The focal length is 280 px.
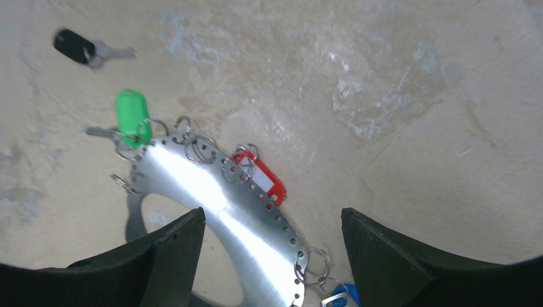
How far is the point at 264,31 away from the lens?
0.211m

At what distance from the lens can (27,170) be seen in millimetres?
257

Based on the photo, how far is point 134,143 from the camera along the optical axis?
226mm

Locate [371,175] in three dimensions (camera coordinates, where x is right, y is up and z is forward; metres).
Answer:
(0.064, -0.012, 0.188)

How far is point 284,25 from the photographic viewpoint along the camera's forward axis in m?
0.208

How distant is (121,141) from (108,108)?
0.108ft

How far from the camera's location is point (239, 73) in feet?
0.701

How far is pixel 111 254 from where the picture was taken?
0.083 meters

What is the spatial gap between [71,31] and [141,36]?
0.247 feet

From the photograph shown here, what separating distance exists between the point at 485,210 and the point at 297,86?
14.7 cm

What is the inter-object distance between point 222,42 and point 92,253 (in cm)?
20.9

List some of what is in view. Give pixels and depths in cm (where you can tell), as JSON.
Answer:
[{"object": "red-tagged key", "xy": [262, 179], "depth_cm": 20.4}, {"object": "blue-tagged key", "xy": [342, 297]}]

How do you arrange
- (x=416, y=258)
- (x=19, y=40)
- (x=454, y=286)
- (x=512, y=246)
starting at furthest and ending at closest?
(x=19, y=40), (x=512, y=246), (x=416, y=258), (x=454, y=286)

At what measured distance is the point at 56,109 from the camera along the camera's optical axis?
0.830ft

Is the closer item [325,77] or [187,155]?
[325,77]

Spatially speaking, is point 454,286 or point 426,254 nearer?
point 454,286

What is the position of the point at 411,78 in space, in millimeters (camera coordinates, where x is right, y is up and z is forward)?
(91, 53, 186)

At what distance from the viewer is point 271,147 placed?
0.673 feet
